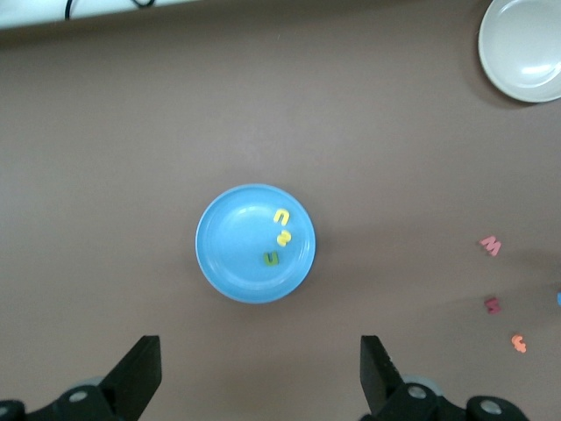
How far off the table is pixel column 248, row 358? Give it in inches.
Its height is 0.0 inches.
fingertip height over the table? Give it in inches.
The drop is 16.6 inches.
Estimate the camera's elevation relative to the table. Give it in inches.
It's 22.8 inches up.
